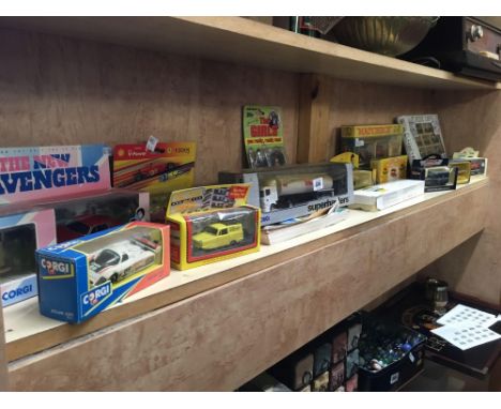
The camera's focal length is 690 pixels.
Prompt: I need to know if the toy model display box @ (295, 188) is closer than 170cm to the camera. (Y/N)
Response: Y.

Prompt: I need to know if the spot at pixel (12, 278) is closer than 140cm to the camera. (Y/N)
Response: Y.

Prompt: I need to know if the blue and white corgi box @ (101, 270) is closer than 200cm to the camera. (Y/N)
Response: Y.

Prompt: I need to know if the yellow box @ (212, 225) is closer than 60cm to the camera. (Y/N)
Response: N.

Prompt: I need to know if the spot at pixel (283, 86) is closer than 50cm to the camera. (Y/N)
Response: N.

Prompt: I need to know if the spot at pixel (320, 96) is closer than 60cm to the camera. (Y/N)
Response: N.

